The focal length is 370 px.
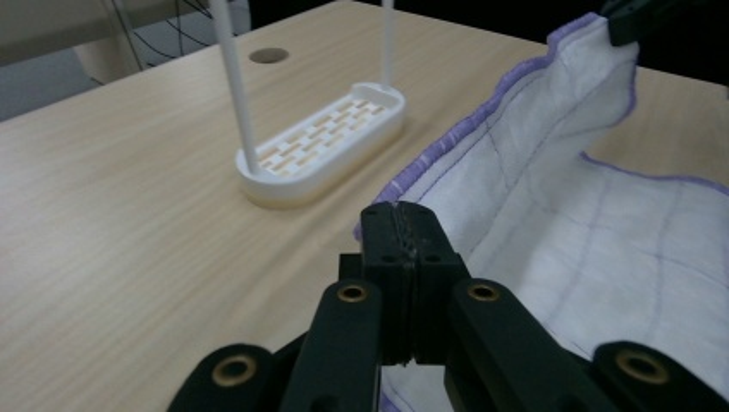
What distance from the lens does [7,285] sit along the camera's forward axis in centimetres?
21.6

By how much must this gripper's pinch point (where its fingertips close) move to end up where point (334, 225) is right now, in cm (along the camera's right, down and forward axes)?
(-3.0, 0.6, 14.2)

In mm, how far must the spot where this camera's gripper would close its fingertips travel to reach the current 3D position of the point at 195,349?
141

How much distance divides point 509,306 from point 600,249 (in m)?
0.22

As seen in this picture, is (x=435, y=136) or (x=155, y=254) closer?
(x=155, y=254)

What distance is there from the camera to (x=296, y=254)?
236 mm

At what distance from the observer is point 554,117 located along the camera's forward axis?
8.22 inches

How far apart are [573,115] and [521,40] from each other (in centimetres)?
34.0

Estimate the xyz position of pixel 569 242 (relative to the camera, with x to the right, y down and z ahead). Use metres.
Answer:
(0.135, 0.024, 0.245)

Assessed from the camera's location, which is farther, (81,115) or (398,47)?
(398,47)

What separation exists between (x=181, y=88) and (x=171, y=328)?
28.9cm

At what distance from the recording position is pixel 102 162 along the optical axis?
0.30 meters

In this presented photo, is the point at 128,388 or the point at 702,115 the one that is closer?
the point at 128,388

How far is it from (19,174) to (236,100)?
21.2cm

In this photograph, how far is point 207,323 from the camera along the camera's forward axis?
0.20 metres

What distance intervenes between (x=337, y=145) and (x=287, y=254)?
10.7 centimetres

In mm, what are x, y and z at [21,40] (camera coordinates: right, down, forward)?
(-1071, -519, 1161)

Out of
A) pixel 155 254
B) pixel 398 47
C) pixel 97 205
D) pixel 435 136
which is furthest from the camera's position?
pixel 398 47

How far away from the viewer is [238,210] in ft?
0.87

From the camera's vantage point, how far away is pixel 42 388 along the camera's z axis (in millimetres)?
176

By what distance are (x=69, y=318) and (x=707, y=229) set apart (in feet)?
1.31

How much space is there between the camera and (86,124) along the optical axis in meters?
0.34

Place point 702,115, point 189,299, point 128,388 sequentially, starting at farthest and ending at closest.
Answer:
point 702,115, point 189,299, point 128,388

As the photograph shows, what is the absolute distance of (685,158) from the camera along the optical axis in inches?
12.41

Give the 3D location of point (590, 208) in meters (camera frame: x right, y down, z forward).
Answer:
(0.164, 0.002, 0.269)

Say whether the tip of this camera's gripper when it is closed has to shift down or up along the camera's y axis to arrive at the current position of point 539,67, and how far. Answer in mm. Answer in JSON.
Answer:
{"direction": "up", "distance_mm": 83}

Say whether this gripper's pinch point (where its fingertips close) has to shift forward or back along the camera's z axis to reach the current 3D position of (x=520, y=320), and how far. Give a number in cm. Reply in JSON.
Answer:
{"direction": "back", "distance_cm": 5.1}
